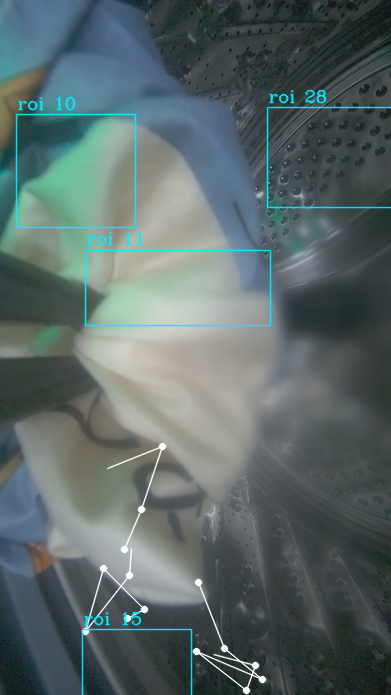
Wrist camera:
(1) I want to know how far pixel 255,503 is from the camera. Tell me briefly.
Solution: Estimated at 281 mm.
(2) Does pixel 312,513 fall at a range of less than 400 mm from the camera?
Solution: Yes
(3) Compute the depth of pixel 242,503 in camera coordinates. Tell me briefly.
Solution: It's roughly 286 mm from the lens.
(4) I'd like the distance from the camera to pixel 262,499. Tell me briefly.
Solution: It's roughly 280 mm from the lens.
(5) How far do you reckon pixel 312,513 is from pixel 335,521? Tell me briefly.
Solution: I get 20 mm.
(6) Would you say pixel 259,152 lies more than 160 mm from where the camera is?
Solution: Yes
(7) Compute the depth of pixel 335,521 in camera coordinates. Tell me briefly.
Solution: Maybe 239 mm.
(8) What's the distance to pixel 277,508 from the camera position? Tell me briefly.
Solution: I'd estimate 270 mm.
